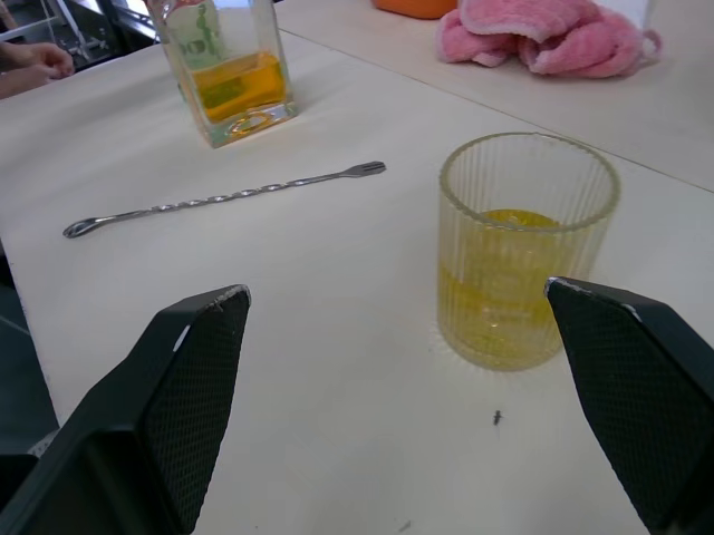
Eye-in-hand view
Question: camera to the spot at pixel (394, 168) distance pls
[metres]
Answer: 0.337 metres

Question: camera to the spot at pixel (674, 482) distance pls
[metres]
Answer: 0.064 metres

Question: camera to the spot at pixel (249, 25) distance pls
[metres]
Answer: 0.349 metres

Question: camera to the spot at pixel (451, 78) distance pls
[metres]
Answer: 0.433 metres

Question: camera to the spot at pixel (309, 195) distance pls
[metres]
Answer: 0.325 metres

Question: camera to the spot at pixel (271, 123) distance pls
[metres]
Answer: 0.403 metres

